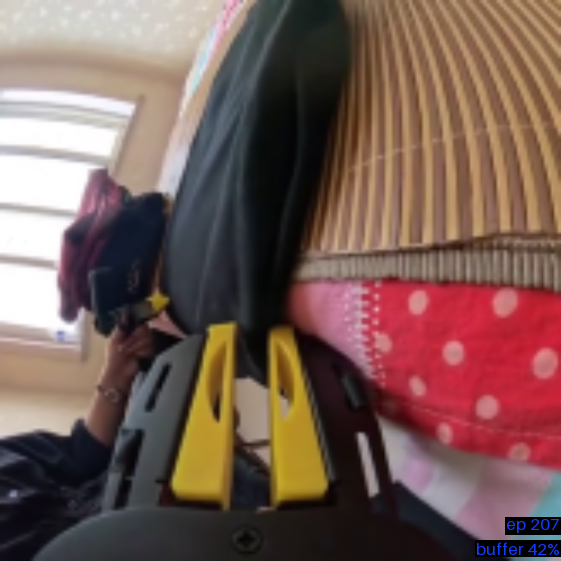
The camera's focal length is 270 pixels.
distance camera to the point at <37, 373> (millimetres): 1141
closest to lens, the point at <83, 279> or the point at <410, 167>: point at <410, 167>
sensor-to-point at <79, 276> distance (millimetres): 502
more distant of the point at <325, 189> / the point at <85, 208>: point at <85, 208>
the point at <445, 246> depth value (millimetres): 78
